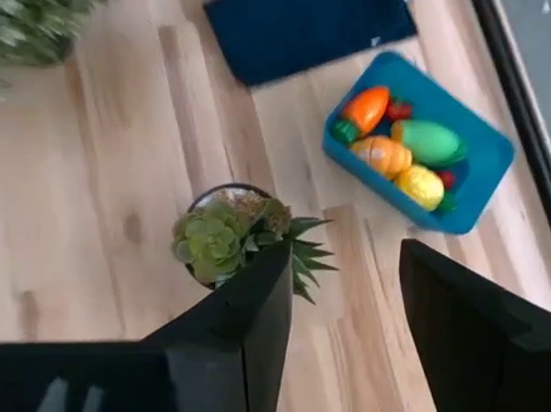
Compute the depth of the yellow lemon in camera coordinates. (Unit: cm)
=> 43 centimeters
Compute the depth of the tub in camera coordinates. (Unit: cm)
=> 47 centimeters
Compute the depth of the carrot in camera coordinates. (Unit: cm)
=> 45 centimeters
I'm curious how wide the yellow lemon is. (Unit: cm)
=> 5 centimeters
